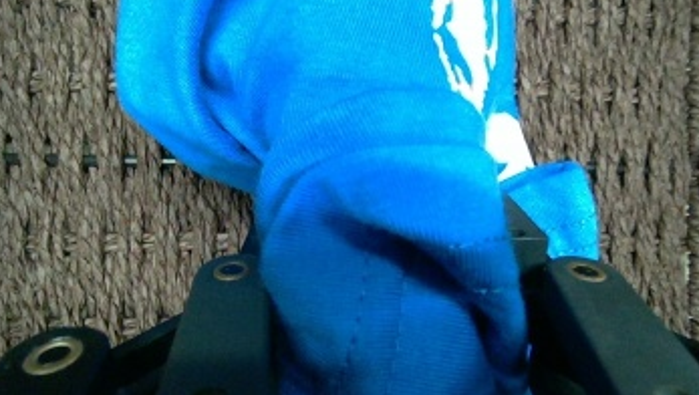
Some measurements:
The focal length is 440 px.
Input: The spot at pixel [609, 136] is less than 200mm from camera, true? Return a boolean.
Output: true
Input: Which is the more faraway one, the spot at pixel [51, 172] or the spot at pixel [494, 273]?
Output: the spot at pixel [51, 172]
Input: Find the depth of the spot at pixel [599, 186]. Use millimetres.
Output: 149mm
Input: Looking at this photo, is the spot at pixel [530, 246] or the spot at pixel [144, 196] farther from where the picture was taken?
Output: the spot at pixel [144, 196]
